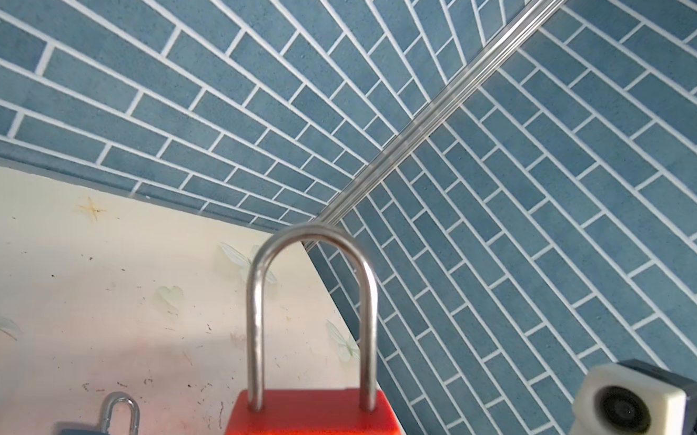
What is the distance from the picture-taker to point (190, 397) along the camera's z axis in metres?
0.34

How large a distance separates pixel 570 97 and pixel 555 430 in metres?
0.52

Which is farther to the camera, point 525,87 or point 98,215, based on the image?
point 525,87

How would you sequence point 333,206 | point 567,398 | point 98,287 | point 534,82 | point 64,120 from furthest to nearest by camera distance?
point 333,206
point 534,82
point 567,398
point 64,120
point 98,287

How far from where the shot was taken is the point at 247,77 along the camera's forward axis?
1.577 feet

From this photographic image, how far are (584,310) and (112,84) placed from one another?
28.87 inches

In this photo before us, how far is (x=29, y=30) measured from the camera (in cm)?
31.7

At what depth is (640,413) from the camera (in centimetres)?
16.9

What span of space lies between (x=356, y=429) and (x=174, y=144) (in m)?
0.50

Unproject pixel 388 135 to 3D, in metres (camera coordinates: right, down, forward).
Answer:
(0.076, -0.151, 0.766)

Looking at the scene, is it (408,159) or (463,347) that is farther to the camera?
(408,159)

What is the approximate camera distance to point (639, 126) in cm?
62.7

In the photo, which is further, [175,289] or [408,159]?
[408,159]

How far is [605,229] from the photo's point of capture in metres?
0.62

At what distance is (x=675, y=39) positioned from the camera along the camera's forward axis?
635 millimetres

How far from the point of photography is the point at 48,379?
0.25 meters

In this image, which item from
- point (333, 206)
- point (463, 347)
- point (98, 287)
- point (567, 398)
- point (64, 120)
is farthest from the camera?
point (333, 206)

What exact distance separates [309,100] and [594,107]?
474 mm

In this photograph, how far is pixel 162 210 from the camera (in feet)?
1.63

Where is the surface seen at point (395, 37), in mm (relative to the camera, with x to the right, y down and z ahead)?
(65, -250, 586)

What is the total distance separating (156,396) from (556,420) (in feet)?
2.00

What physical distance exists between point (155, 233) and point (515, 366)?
62.0 cm

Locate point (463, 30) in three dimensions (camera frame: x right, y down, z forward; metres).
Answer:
(0.187, -0.289, 0.667)
